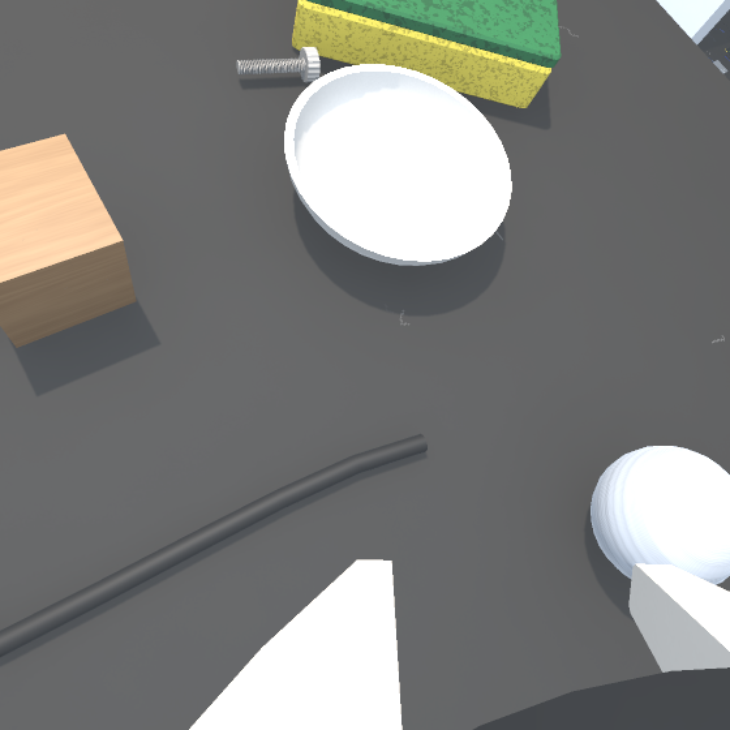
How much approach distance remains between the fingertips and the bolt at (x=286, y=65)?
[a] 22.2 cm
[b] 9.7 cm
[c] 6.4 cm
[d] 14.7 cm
d
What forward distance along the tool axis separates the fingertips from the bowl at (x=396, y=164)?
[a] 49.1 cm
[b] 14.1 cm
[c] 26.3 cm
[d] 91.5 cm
b
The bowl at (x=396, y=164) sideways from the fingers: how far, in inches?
Left: 0.6 in.
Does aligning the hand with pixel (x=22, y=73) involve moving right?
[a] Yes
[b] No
b
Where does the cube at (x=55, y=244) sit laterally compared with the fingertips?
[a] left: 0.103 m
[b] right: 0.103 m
a
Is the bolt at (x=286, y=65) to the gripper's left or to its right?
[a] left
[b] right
a
